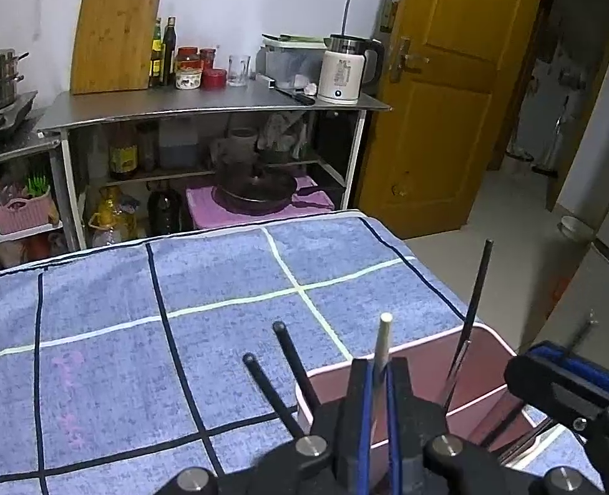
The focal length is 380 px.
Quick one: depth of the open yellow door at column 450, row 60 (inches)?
Roughly 55 in from the viewpoint.
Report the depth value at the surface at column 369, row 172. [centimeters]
160 cm or so.
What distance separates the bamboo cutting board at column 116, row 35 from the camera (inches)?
Around 44 in.
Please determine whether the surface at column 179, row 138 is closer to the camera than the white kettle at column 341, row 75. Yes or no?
No
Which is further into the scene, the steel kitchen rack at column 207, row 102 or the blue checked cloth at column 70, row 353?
The steel kitchen rack.
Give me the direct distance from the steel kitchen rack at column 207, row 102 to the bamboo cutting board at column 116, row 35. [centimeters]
Roughly 50 cm.
